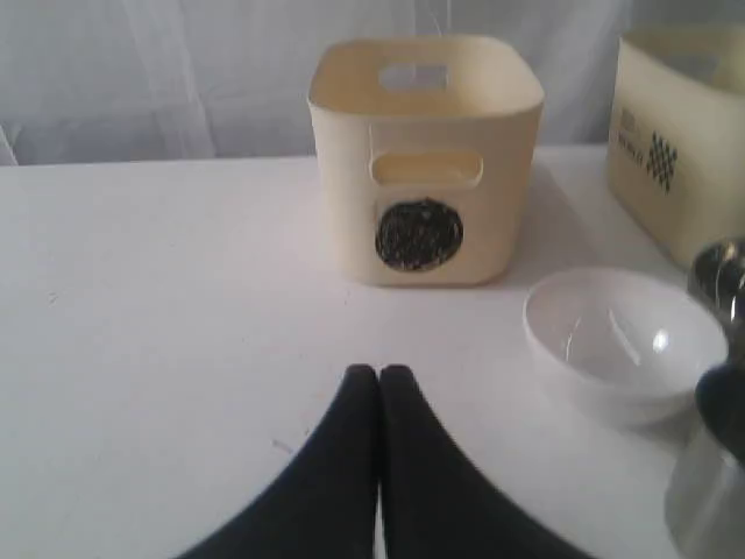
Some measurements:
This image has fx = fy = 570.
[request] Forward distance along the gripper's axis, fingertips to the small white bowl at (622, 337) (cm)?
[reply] 24.9 centimeters along the approach axis.
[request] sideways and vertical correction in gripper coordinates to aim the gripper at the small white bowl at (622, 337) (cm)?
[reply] You'd move 16.9 centimeters to the right and 12.0 centimeters down.
